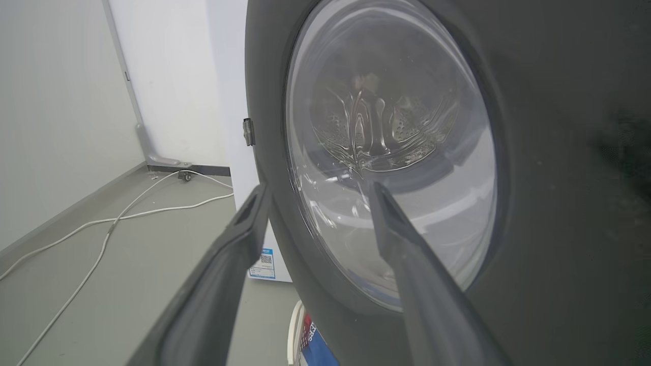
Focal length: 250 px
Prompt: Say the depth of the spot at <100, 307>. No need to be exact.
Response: Close to 614 mm.

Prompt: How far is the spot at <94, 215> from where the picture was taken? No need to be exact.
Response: Roughly 935 mm from the viewpoint.

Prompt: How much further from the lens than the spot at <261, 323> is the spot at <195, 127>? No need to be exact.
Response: 520 mm.

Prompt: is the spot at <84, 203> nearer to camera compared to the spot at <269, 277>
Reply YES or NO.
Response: NO.

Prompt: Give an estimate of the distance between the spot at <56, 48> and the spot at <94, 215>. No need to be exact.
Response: About 593 mm.

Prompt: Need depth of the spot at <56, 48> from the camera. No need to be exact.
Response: 743 mm.

